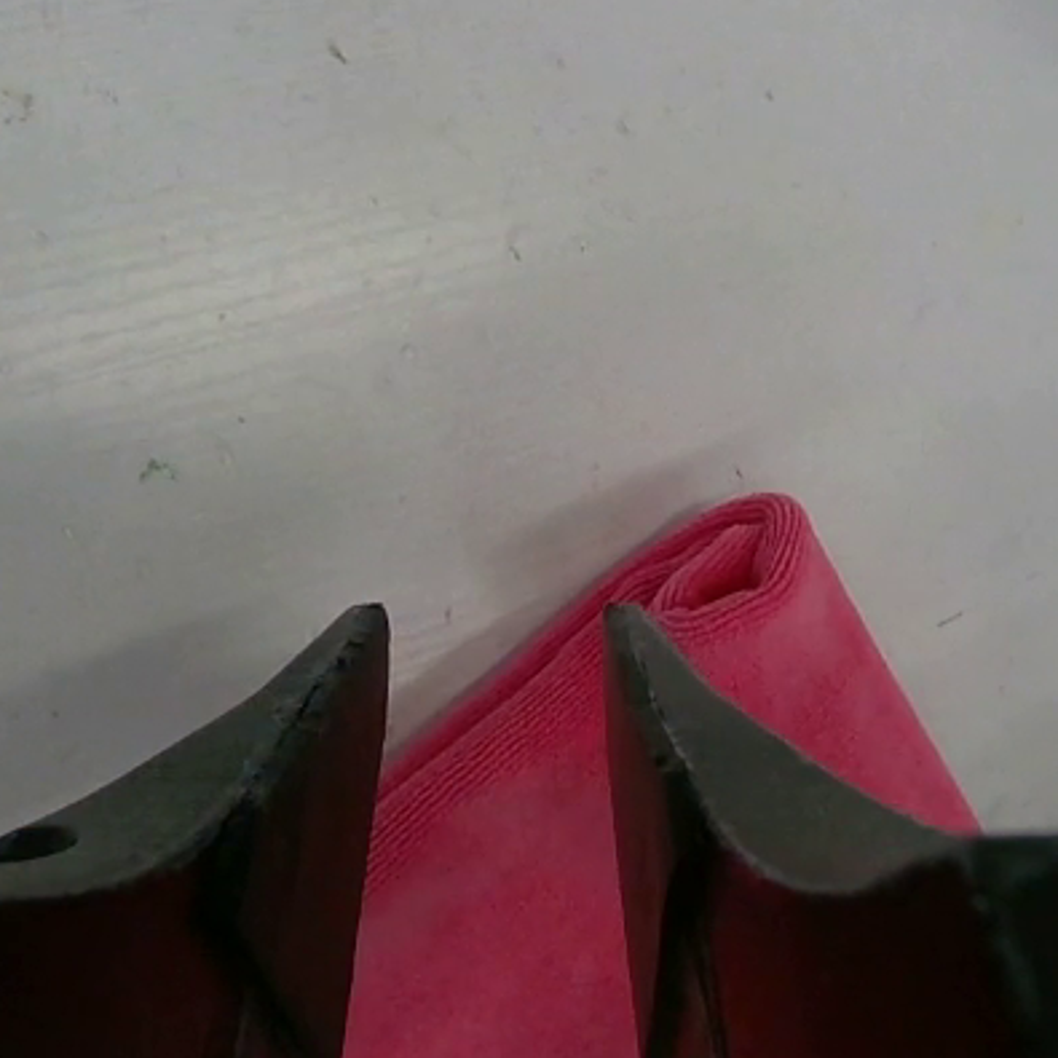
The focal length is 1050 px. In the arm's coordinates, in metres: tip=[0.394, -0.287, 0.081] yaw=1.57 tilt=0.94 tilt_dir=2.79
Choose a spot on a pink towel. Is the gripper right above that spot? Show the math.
Pink towel: at (494, 962)
Where the gripper would land: (364, 576)
Gap right in the picture ≈ 0.027 m
Gap up in the picture ≈ -0.081 m
Picture right, in the arm's axes = (cos(yaw), sin(yaw)) = (cos(1.57), sin(1.57)) = (0.001, 1.000)
Picture up, in the arm's axes = (-sin(yaw), cos(yaw)) = (-1.000, 0.001)
Move = gap right × picture right + gap up × picture up = 0.027 × (0.001, 1.000) + (-0.081) × (-1.000, 0.001) = (0.081, 0.027) m
Goal = tip + move = (0.394, -0.287) + (0.081, 0.027) = (0.475, -0.260) m
Length of the move = √(0.081² + 0.027²) = 0.085 m
Lined up (within 0.02 m)? 0.085 ≥ 0.02, so no
